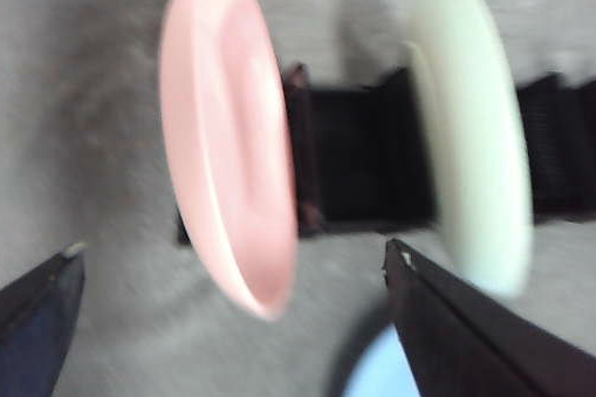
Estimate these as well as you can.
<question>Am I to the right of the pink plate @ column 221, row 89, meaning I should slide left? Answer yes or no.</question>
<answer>yes</answer>
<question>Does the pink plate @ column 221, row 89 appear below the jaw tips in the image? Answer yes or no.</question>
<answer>no</answer>
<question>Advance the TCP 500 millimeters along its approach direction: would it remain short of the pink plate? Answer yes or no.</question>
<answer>no</answer>
